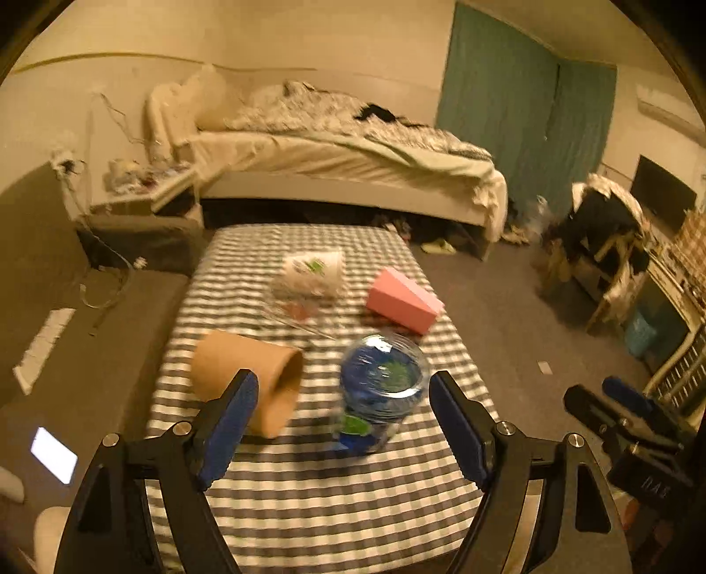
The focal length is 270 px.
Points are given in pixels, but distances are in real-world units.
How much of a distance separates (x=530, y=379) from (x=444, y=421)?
1207 mm

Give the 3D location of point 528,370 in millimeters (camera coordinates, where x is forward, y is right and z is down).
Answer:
(1003, 848, 310)

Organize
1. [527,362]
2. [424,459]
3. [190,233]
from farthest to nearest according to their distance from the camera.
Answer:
[527,362]
[190,233]
[424,459]

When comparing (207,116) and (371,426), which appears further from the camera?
(207,116)

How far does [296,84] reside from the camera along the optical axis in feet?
4.85

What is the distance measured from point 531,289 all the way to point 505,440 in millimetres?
1915

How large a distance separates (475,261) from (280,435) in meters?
1.76

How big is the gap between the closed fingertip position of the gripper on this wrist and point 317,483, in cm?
15.4

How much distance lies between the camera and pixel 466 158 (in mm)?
1269

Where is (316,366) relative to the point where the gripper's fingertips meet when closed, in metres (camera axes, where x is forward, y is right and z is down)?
(0.181, -0.031, 0.041)

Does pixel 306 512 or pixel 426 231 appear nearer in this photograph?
pixel 306 512

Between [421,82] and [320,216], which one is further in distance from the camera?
[421,82]

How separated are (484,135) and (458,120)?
0.38 meters

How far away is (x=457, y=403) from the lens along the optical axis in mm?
89

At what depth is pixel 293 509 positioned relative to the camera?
0.18m

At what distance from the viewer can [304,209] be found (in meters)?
1.60

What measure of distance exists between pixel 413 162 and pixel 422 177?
0.11 meters

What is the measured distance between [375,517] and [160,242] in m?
0.86

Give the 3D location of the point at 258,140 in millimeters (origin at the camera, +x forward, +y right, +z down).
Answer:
(1198, -446, -851)

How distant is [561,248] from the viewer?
54.28 inches

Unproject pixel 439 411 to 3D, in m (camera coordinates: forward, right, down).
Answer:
(0.101, 0.040, 0.045)

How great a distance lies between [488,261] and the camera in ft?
5.60

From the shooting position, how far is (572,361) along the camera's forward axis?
105.1 centimetres

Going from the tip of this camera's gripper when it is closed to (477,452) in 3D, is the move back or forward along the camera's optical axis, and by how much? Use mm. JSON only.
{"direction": "back", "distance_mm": 63}

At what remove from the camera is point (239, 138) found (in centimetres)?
119.3

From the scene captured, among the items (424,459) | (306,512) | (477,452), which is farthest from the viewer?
(424,459)

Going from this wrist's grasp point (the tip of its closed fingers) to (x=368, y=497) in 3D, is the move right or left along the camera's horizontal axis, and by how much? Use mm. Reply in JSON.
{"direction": "right", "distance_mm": 23}
